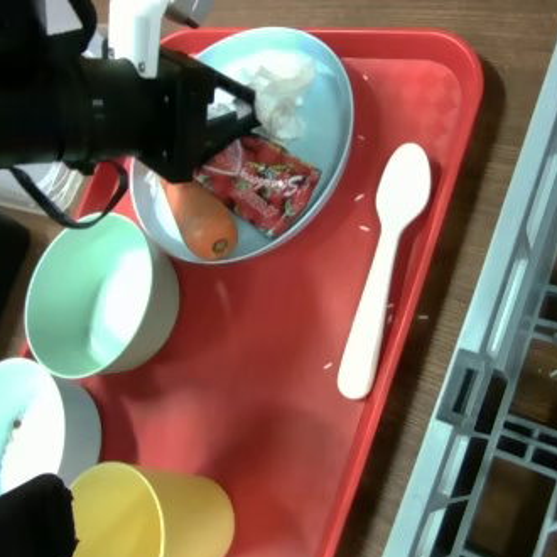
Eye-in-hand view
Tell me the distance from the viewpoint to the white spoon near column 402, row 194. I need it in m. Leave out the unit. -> 0.339
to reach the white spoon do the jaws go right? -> yes
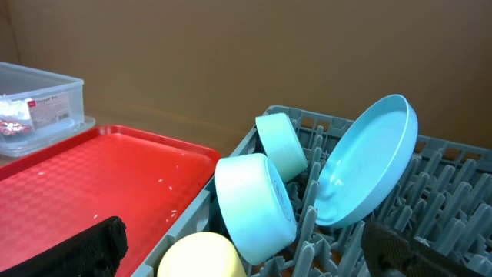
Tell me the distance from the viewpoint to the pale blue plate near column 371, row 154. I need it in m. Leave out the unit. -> 0.336
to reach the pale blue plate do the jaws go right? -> yes
